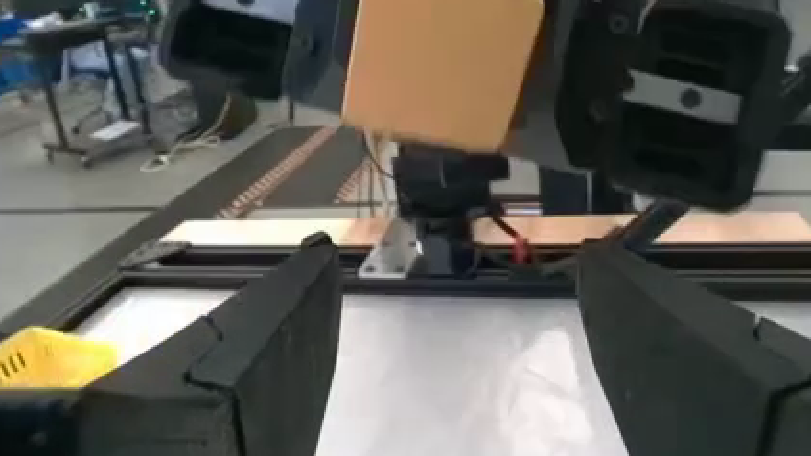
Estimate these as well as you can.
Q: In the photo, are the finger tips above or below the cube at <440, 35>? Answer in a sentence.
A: The finger tips appear below the cube at <440, 35> in the photo.
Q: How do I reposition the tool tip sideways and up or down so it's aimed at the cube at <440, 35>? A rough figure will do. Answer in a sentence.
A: 0.00m to the left and 0.04m up should do it.
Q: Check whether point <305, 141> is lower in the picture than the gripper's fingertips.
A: No.
